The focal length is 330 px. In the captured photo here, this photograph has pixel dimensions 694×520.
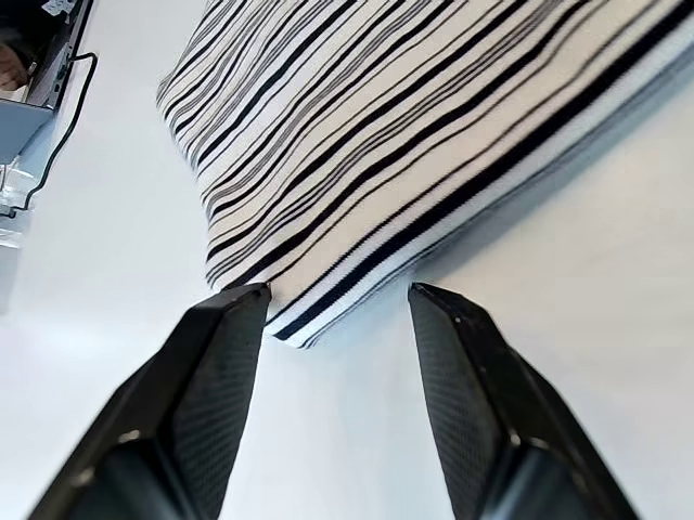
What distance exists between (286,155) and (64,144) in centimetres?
41.0

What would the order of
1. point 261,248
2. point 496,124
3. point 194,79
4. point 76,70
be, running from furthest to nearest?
point 76,70
point 194,79
point 261,248
point 496,124

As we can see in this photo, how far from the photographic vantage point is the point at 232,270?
0.407ft

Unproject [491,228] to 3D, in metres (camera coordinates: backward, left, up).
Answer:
(-0.091, -0.039, 0.014)

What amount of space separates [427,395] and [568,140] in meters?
0.073

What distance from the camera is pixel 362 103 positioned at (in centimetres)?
11.1

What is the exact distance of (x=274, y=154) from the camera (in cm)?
13.5

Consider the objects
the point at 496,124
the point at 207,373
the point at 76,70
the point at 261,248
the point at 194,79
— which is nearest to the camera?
the point at 207,373

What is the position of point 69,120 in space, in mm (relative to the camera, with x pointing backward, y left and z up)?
(-386, 331, 188)

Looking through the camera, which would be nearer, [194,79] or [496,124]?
[496,124]

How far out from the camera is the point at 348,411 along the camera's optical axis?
0.349 ft

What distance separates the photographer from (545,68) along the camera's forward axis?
8.1cm

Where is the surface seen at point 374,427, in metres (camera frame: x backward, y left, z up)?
(-0.102, -0.008, -0.046)

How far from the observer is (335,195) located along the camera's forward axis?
107 millimetres

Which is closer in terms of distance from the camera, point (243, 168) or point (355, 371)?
point (355, 371)

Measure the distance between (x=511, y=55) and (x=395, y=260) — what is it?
61 millimetres

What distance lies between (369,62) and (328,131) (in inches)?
1.06

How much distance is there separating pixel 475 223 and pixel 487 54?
0.150 feet

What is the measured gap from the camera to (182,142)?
0.609 feet

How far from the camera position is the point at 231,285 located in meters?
0.122

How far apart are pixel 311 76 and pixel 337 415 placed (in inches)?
5.08

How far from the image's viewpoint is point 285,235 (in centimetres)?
11.6
